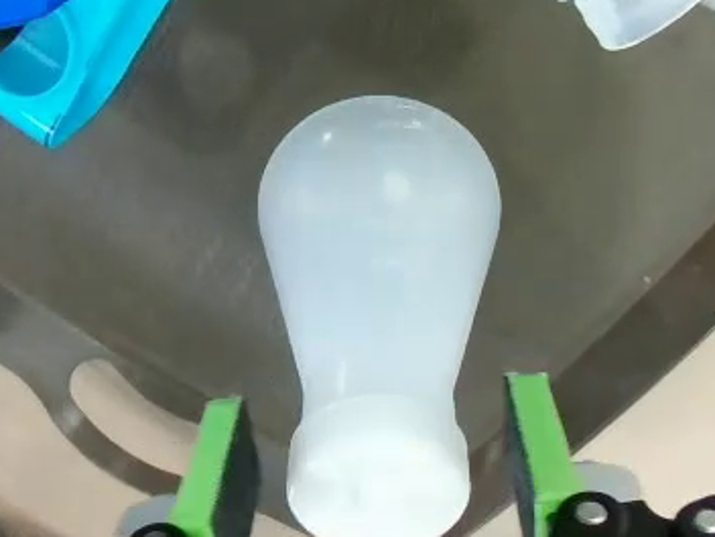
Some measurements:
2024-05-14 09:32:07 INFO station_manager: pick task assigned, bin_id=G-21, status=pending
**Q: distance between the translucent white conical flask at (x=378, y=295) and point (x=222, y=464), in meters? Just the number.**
0.062

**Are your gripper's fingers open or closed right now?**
The gripper's fingers are open.

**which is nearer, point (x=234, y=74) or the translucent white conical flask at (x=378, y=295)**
translucent white conical flask at (x=378, y=295)

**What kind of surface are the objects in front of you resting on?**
They are resting on a dark grey tray with a cut-out handle, which sits on a beige surface.

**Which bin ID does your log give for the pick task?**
G-21

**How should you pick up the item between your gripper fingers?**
Grip its narrow neck gently, without squeezing hard.

